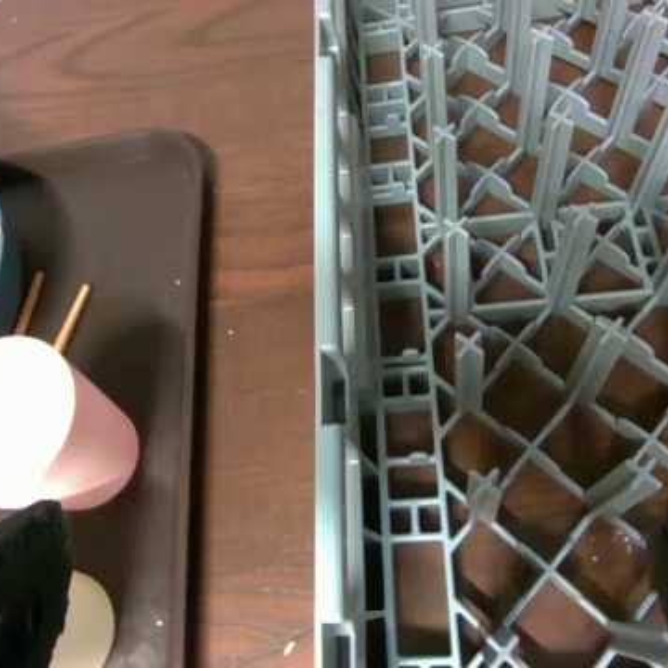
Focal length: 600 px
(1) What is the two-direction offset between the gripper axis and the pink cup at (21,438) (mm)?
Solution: left by 141 mm and down by 76 mm
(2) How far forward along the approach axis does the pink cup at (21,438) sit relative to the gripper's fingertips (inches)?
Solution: 5.5 in
